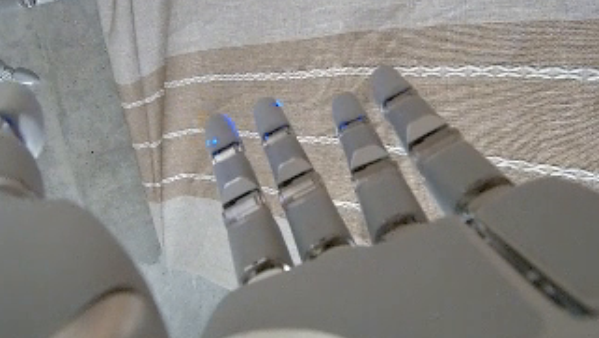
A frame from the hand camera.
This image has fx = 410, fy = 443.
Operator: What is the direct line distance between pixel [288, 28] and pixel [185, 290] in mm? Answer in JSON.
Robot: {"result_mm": 920}
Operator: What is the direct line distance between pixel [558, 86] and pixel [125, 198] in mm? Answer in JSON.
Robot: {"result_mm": 1017}
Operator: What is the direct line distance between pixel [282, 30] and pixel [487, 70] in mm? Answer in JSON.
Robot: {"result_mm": 325}
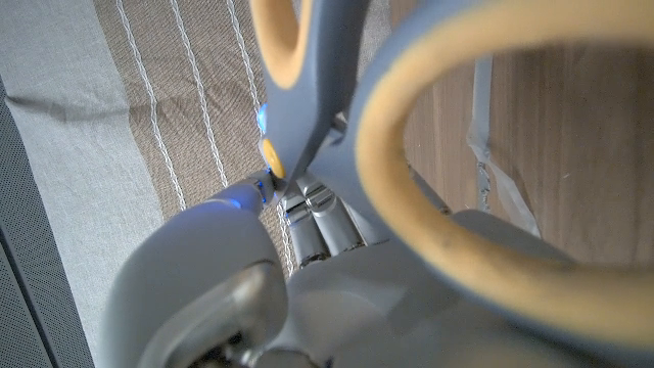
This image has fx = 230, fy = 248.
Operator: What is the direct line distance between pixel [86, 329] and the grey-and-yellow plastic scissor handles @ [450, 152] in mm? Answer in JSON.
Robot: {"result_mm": 881}
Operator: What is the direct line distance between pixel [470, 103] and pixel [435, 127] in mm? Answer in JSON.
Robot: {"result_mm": 81}
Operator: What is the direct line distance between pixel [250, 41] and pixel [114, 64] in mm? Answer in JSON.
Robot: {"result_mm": 290}
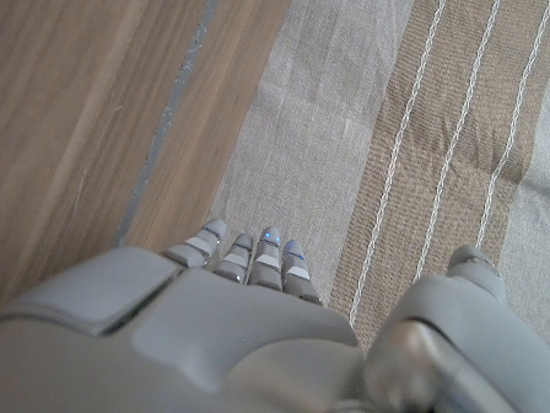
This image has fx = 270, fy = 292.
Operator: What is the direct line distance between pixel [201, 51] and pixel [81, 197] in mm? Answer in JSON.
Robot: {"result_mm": 166}
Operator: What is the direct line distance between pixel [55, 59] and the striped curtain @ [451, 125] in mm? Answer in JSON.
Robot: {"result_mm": 585}
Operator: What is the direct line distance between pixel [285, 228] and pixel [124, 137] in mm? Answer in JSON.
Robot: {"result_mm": 332}
